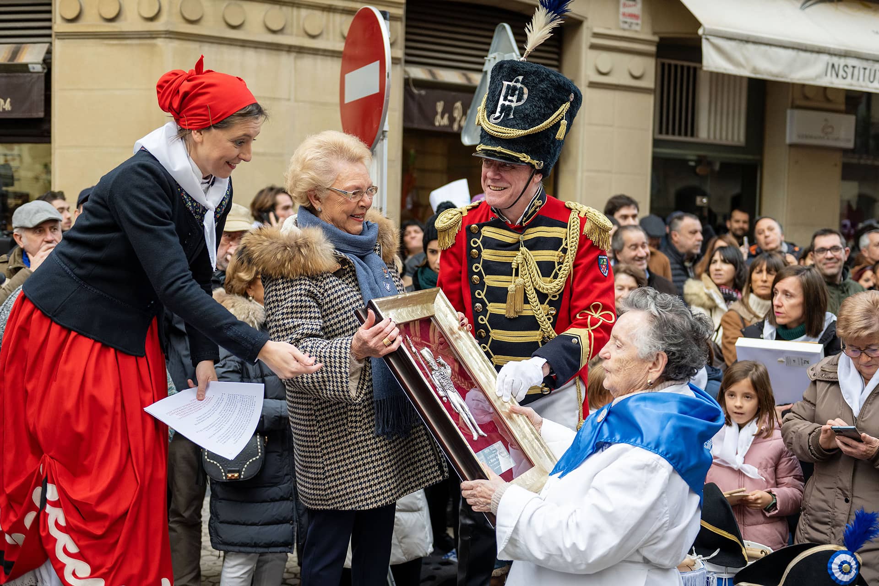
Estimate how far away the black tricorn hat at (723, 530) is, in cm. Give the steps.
Endpoints: (709, 482), (723, 566)
Physical span ~ 33.7 cm
Apparent span = sqrt((723 - 709)**2 + (566 - 482)**2) = 85 px
Focal length ~ 920 px
Depth = focal length * physical span / apparent span = 920 * 33.7 / 85 = 364.8 cm
